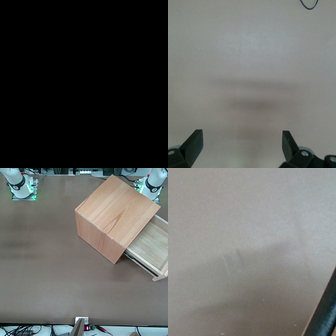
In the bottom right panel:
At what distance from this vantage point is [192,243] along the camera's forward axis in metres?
0.39

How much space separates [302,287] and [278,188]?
13.6 centimetres

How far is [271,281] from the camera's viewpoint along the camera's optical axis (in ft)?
1.32

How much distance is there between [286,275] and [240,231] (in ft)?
0.28

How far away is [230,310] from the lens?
0.39 meters

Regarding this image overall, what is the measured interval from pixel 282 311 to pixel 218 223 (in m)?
0.14

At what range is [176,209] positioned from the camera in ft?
1.28

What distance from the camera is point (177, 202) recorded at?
39.2 centimetres

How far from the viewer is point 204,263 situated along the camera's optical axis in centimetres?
39.0

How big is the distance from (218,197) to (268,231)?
0.260 ft

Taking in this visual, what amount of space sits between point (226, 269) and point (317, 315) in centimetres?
26.7

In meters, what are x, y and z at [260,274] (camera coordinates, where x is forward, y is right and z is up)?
(0.400, 0.010, -0.030)

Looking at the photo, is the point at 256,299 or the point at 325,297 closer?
the point at 325,297

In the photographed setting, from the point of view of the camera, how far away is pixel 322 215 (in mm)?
421

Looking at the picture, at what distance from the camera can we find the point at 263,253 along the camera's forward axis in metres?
0.40

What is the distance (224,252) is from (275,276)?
7.5cm

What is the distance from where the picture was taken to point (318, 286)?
41.1cm

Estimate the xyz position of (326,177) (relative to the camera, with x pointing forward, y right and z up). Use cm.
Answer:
(42.7, 9.8, 10.0)

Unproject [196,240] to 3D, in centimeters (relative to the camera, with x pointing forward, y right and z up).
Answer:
(39.1, -7.2, 1.4)

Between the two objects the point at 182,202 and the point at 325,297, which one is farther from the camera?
the point at 182,202
